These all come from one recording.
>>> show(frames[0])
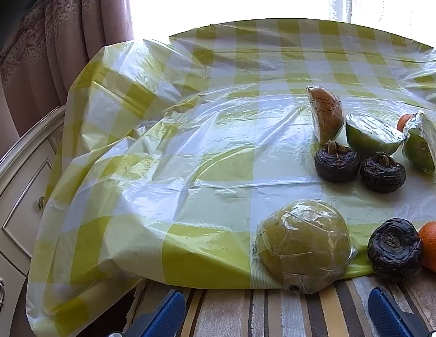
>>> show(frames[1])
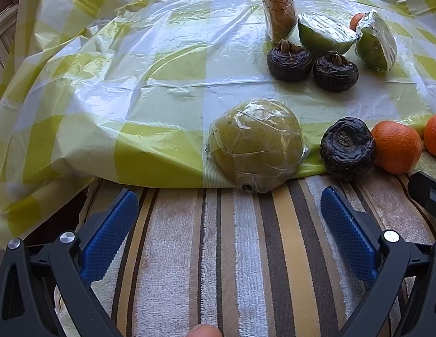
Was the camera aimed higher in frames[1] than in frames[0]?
no

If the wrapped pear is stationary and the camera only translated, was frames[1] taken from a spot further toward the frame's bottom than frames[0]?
yes

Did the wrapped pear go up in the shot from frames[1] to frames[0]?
no

